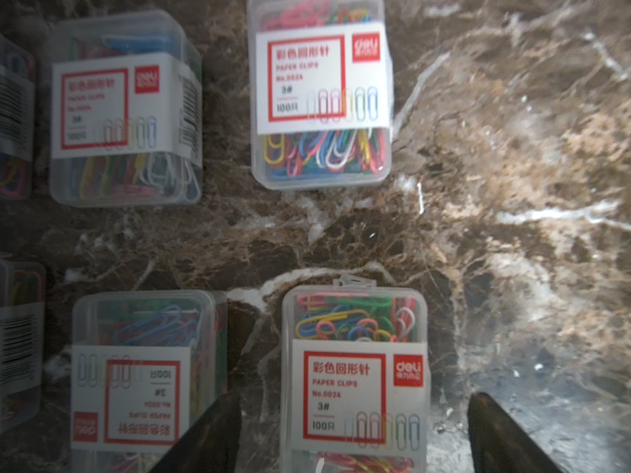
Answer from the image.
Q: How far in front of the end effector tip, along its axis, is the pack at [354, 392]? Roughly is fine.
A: 9mm
